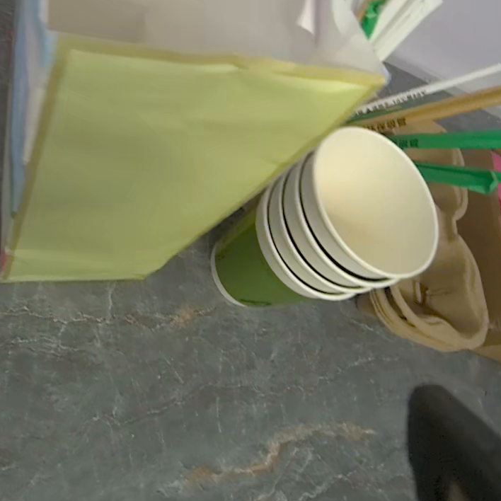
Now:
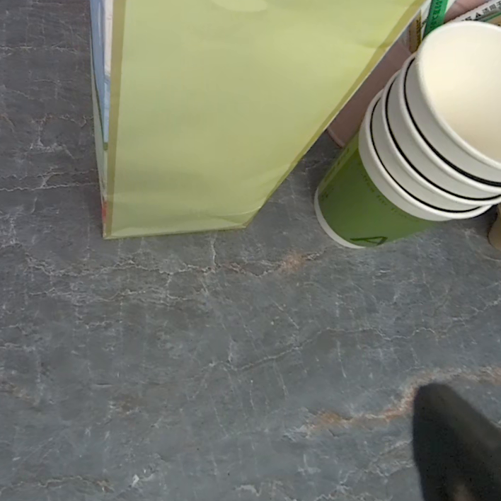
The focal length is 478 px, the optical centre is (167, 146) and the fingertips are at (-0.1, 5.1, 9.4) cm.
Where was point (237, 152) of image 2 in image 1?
[142, 227]
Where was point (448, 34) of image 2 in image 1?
[340, 137]
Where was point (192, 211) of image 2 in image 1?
[93, 268]
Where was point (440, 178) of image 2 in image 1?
[319, 266]
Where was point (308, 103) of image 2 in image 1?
[214, 197]
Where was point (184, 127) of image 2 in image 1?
[95, 205]
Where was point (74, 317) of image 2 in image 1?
out of view
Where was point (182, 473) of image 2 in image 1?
out of view
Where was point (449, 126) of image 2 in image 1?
[331, 225]
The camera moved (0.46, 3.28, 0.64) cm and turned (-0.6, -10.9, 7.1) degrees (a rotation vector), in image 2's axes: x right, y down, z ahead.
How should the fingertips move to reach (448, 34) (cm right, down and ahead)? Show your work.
In image 1: (340, 137)
Lens distortion: small, but non-square pixels can throw off triangulation
Depth ≈ 26.7 cm
Right of the camera ≈ 15.7 cm
Down from the camera ≈ -5.9 cm
From the fingertips = (right, down, depth) - fingertips = (15.7, -5.9, 26.7) - (-0.1, 5.1, 9.4) = (15.8, -11.0, 17.3) cm
Between the fingers? no
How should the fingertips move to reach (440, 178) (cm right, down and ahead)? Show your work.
In image 1: (319, 266)
Lens distortion: small, but non-square pixels can throw off triangulation
Depth ≈ 25.4 cm
Right of the camera = (x - centre x) · depth / focal length = (440 - 167) · 25.4 / 478 = 14.5 cm
Down from the camera = (y - centre y) · depth / focal length = (178 - 146) · 25.4 / 478 = 1.7 cm
From the fingertips = (right, down, depth) - fingertips = (14.5, 1.7, 25.4) - (-0.1, 5.1, 9.4) = (14.6, -3.4, 16.0) cm
Between the fingers? no
